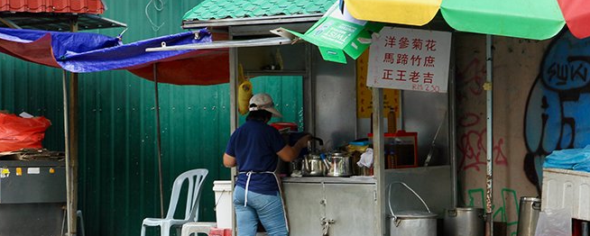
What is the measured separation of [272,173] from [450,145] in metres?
1.64

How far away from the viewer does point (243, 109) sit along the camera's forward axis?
11.7m

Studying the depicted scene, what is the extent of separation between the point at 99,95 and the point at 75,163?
1141mm

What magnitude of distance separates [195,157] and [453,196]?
129 inches

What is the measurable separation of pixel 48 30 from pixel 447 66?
5.38 meters

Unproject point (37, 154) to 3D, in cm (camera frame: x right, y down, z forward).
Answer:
(-271, 39, 1330)

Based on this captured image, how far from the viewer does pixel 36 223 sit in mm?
13247

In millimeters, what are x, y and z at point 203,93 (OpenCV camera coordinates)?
(-978, -265, 13455)

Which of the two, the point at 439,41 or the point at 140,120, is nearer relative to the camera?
the point at 439,41

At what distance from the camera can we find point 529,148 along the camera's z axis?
35.9 ft

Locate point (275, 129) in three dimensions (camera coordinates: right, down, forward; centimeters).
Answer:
(-17, 10, 1131)

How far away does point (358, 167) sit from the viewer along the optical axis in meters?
11.2

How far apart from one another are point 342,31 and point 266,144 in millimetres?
1671

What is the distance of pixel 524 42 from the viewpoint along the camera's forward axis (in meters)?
10.9

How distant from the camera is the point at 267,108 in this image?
445 inches

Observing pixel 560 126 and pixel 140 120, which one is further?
pixel 140 120

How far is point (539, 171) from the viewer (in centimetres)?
1086

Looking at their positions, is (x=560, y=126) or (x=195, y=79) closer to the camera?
(x=560, y=126)

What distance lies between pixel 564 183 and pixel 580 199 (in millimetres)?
211

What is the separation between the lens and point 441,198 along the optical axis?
448 inches

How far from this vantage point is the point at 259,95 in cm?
1132
